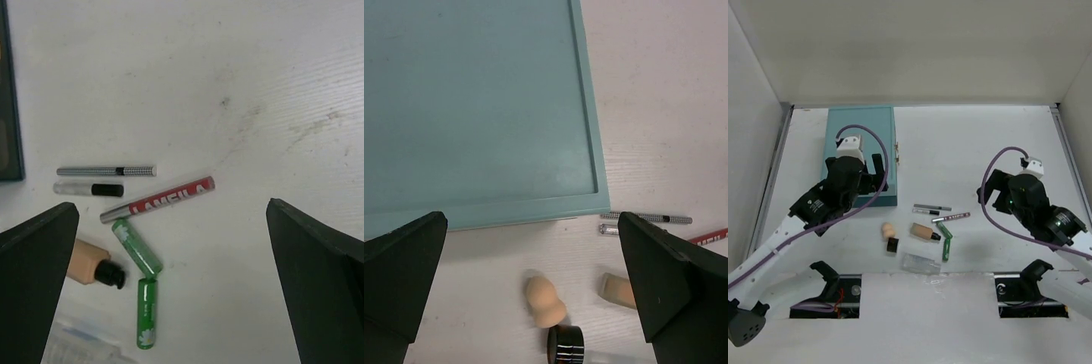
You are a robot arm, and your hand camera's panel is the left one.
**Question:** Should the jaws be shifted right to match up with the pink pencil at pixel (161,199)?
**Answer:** no

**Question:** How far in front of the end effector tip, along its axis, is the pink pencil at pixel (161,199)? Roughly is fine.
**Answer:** approx. 11 cm

